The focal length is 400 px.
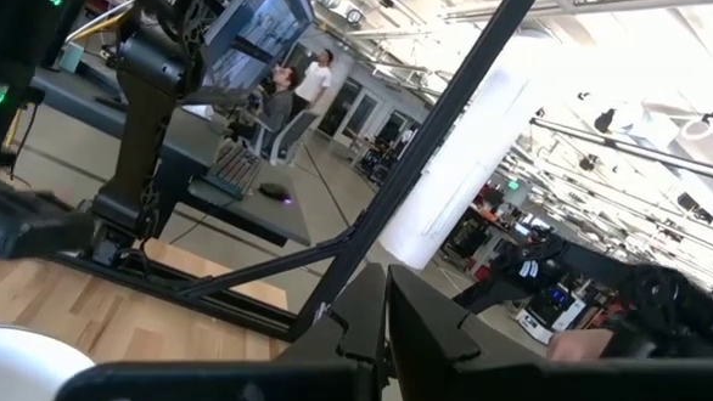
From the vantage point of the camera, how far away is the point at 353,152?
507.4cm

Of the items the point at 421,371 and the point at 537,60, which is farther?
the point at 537,60

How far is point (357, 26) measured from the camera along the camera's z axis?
4.984 m

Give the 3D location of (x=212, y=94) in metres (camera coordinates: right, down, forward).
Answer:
(-0.350, -0.257, 0.952)

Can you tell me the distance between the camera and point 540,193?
17.320ft

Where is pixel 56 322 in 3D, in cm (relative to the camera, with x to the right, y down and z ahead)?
(-38.5, 15.7, 48.9)

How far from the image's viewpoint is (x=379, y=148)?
5092 millimetres

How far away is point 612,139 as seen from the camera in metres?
4.342

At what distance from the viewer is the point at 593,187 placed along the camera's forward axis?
500.5 cm

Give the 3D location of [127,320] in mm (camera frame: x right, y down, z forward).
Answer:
(-334, 174, 558)

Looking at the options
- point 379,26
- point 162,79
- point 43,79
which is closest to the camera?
point 162,79

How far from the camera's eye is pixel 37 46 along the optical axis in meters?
0.208

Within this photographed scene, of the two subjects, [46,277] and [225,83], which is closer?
[46,277]

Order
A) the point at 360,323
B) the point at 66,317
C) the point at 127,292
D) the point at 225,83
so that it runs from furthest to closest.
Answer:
the point at 225,83, the point at 127,292, the point at 66,317, the point at 360,323

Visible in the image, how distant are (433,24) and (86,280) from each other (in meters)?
4.983

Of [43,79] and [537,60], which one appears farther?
[537,60]

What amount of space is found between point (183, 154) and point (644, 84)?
4295 mm

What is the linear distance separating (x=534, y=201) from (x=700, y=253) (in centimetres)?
186.0

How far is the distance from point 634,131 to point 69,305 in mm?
4914

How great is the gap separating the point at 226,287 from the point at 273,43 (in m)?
0.775

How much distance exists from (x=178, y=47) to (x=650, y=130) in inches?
190.59

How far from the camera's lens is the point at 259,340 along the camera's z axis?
2.260 feet

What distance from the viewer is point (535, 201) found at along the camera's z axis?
208.50 inches
